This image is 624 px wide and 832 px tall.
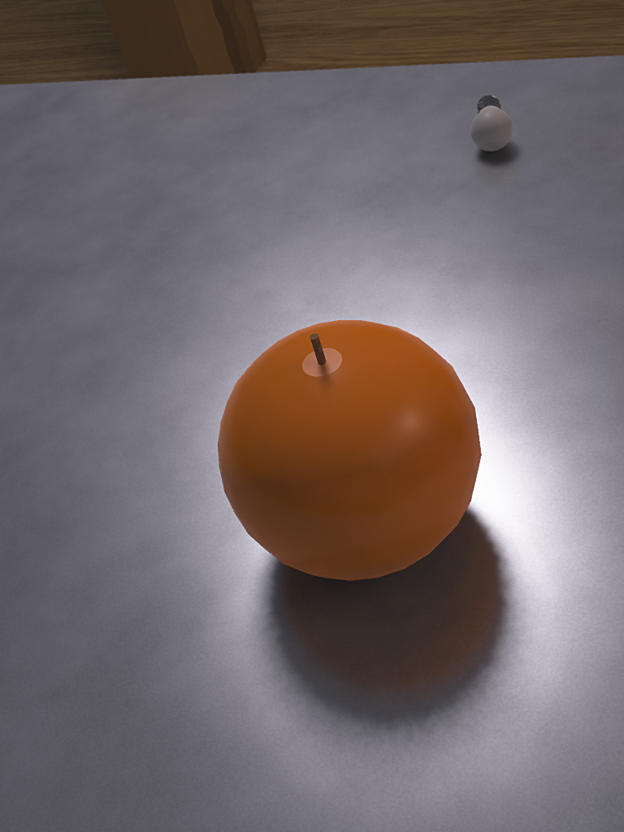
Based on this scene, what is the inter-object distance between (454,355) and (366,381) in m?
0.118

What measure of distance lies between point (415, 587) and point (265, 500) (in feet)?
0.218

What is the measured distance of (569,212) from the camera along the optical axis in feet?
1.378

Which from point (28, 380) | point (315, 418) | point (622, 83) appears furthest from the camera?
point (622, 83)

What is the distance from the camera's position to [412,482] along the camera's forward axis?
26.0 centimetres

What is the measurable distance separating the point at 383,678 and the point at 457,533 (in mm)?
58

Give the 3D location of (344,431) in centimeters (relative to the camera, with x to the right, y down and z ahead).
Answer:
(0.9, 0.4, 25.8)

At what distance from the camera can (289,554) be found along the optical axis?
0.277m

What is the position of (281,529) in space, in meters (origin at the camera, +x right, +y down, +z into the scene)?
(-0.009, 0.033, 0.270)

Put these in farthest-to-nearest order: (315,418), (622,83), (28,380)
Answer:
(622,83) → (28,380) → (315,418)

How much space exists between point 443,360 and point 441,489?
43 millimetres

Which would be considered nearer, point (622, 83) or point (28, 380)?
point (28, 380)

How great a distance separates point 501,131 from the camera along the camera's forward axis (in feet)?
1.492

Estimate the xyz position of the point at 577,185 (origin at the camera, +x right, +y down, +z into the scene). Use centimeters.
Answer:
(12.5, -10.8, 43.3)

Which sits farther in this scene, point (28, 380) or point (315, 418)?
point (28, 380)

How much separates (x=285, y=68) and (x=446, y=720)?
2.289m

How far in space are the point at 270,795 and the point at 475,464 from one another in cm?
11.4

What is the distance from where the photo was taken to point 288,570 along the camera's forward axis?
1.044 feet

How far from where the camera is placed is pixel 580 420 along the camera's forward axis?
1.097 feet

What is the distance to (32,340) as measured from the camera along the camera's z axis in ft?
1.472

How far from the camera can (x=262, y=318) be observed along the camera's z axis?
1.374ft

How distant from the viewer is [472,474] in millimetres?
279
